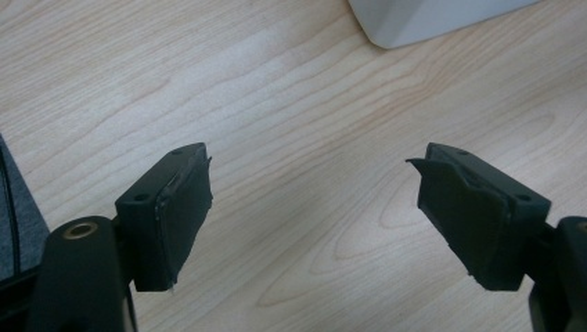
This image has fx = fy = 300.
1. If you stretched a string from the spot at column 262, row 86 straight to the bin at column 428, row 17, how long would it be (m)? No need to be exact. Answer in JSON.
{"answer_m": 0.10}
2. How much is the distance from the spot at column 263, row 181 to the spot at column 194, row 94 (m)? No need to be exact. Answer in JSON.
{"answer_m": 0.06}
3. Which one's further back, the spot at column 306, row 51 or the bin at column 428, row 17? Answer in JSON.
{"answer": "spot at column 306, row 51"}
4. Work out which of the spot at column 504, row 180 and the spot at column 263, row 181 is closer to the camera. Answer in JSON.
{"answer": "spot at column 504, row 180"}
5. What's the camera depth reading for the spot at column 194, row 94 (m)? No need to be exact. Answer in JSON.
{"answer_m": 0.17}
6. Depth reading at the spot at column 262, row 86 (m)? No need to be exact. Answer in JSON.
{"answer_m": 0.17}
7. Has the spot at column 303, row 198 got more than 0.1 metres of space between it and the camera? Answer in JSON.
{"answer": true}
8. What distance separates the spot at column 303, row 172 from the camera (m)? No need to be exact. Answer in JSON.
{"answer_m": 0.17}
